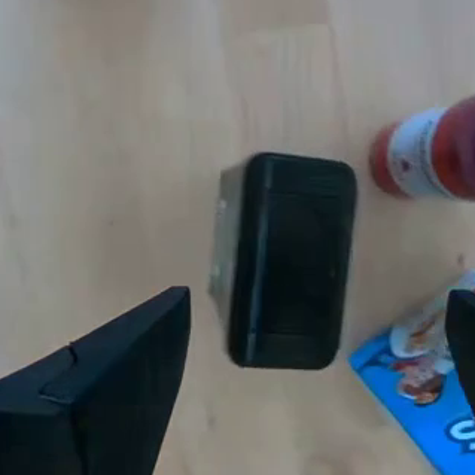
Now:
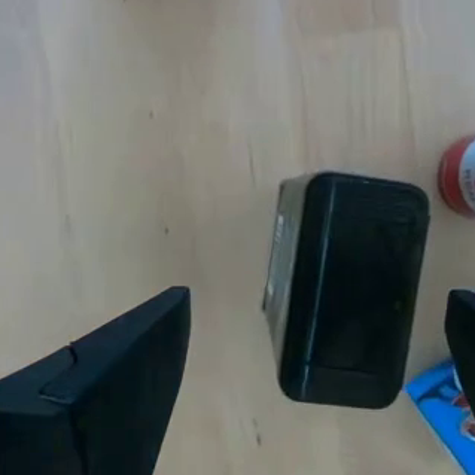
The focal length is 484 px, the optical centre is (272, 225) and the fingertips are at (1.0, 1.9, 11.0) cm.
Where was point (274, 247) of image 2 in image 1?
[218, 231]
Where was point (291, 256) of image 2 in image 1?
[233, 233]
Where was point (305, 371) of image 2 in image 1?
[250, 339]
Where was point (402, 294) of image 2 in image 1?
[336, 261]
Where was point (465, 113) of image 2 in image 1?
[391, 100]
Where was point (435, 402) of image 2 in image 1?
[376, 370]
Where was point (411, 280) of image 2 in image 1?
[343, 249]
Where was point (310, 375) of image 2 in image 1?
[256, 343]
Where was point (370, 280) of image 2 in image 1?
[306, 250]
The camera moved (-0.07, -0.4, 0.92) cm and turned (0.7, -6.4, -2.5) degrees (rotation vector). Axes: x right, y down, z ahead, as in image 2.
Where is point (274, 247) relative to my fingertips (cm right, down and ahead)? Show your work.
Same point in image 1: (218, 231)
Lens distortion: small, but the parallax is too slight for a reliable depth
Estimated depth ≈ 18.3 cm
Right of the camera = (x - centre x) * depth / focal length = (274 - 272) * 18.3 / 484 = 0.1 cm
Down from the camera = (y - centre y) * depth / focal length = (247 - 225) * 18.3 / 484 = 0.8 cm
Offset = (right, down, depth) - fingertips = (0.1, 0.8, 18.3) - (1.0, 1.9, 11.0) = (-0.9, -1.1, 7.3) cm
Between the fingers? no
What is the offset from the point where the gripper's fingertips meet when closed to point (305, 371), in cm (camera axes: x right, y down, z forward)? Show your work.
Same point in image 1: (250, 339)
Lens distortion: small
Without the rotation = (250, 339) rotated by (-0.7, 6.4, 2.5) degrees = (299, 345)
Parallax in y = 345 - 371 = -26 px
Pixels from centre = 345 - 225 = 120 px
Depth = (focal length * move down - pixels from centre * move ahead) / parallax = (484 * (-0.4) - 120 * 0.92) / (-26) = (-193.6 - 110.4) / (-26) = -304 / (-26) = 11.7 cm
Right of the camera = (x - centre x) * depth / focal length = (305 - 272) * 11.7 / 484 = 0.8 cm
Down from the camera = (y - centre y) * depth / focal length = (371 - 225) * 11.7 / 484 = 3.5 cm
Offset = (right, down, depth) - fingertips = (0.8, 3.5, 11.7) - (1.0, 1.9, 11.0) = (-0.2, 1.6, 0.7) cm
Between the fingers? no
